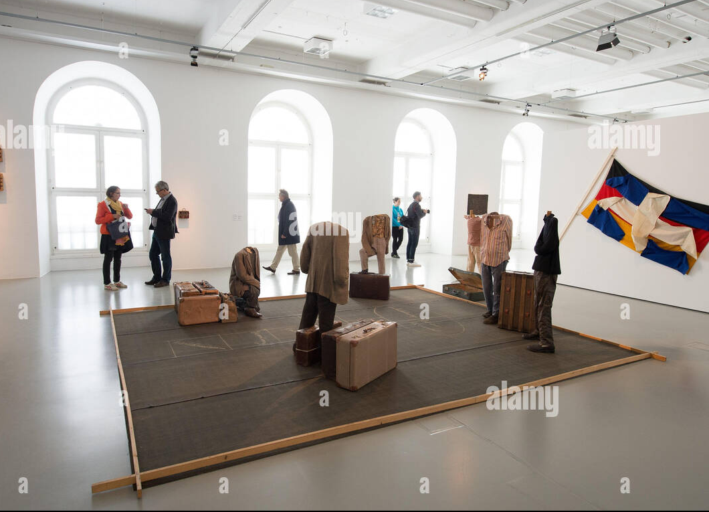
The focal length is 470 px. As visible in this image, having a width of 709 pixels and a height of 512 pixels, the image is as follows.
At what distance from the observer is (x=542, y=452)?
309 centimetres

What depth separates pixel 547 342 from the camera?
5.09 m

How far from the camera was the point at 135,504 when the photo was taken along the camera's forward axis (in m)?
2.33

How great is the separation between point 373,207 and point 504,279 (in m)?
6.66

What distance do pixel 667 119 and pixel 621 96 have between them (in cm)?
822

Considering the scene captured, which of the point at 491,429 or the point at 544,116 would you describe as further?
the point at 544,116

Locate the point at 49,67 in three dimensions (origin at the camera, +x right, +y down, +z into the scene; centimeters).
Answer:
(-557, -344, 815)

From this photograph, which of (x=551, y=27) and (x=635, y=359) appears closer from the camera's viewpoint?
(x=635, y=359)

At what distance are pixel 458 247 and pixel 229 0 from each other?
30.1 feet

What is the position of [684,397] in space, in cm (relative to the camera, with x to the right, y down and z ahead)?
(277, 119, 411)

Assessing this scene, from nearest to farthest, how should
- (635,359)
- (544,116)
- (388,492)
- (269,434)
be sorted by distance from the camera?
(388,492) < (269,434) < (635,359) < (544,116)

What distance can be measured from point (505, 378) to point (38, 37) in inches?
361

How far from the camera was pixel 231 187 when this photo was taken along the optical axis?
1019cm

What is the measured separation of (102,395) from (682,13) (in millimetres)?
10356

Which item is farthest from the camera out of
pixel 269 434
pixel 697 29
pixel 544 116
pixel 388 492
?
pixel 544 116

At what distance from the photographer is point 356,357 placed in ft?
12.3

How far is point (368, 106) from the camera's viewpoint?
11.8 metres

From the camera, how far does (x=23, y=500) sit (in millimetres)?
2292

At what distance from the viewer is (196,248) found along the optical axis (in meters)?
9.92

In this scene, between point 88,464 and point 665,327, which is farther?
point 665,327

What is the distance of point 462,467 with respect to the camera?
2.84 meters

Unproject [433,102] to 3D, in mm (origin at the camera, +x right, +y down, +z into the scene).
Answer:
(2131, -4221, 12957)

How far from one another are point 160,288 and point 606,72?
36.0ft
